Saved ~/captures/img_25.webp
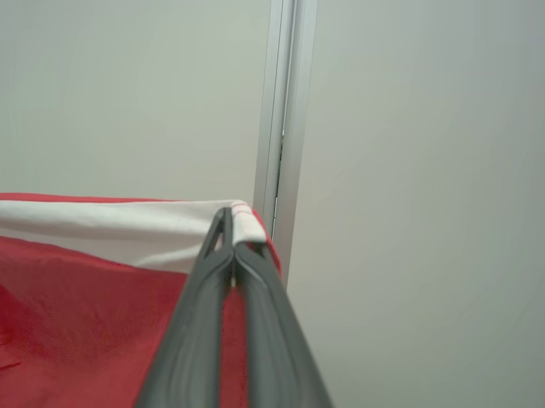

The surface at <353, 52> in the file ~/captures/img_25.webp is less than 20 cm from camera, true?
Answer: no
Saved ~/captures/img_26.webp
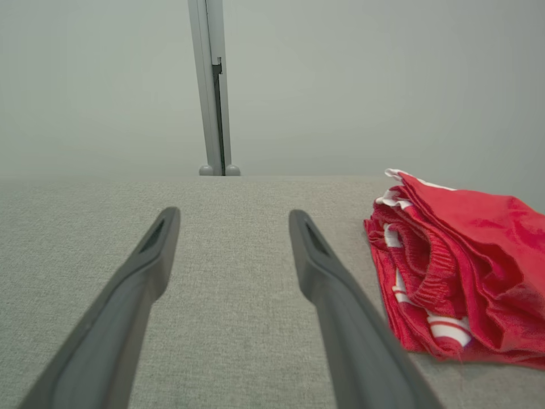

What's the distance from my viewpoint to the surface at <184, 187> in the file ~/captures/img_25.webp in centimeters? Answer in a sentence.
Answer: The surface at <184, 187> in the file ~/captures/img_25.webp sits 48.0 cm from the camera.
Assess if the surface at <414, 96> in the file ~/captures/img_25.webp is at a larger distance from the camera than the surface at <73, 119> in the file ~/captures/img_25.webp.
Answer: no
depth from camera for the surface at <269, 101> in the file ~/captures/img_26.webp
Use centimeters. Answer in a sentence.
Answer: The camera depth at the surface at <269, 101> in the file ~/captures/img_26.webp is 63.3 cm.
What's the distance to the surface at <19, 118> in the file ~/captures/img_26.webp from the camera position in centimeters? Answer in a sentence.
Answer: The camera is separated from the surface at <19, 118> in the file ~/captures/img_26.webp by 63.8 cm.
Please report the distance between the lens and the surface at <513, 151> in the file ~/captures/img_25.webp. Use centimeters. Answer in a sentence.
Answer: From the lens, the surface at <513, 151> in the file ~/captures/img_25.webp is about 38.8 cm away.
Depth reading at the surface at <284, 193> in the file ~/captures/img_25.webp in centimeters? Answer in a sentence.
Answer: Along the camera's viewing axis, the surface at <284, 193> in the file ~/captures/img_25.webp is 45.0 cm out.
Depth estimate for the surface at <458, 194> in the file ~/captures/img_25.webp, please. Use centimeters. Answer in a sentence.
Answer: From where the picture was taken, the surface at <458, 194> in the file ~/captures/img_25.webp is about 40.2 cm away.
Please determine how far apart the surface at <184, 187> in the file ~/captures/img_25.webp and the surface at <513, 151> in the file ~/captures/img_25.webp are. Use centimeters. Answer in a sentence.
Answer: The actual distance between the surface at <184, 187> in the file ~/captures/img_25.webp and the surface at <513, 151> in the file ~/captures/img_25.webp is close to 48.0 cm.
